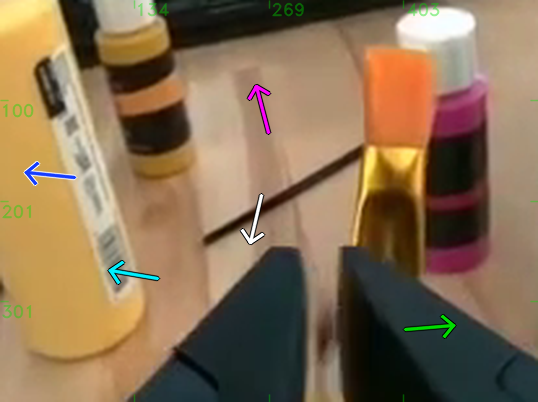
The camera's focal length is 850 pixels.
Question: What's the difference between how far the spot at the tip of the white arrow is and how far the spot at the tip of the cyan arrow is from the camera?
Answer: My estimate is 5.7 cm.

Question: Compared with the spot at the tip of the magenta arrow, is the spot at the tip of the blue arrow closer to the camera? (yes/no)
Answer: Yes.

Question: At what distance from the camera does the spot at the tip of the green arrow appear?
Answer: 8.3 cm.

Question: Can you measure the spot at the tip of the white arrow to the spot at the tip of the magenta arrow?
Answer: Roughly 14.3 cm.

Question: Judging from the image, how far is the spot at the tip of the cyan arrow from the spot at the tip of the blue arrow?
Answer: About 5.4 cm.

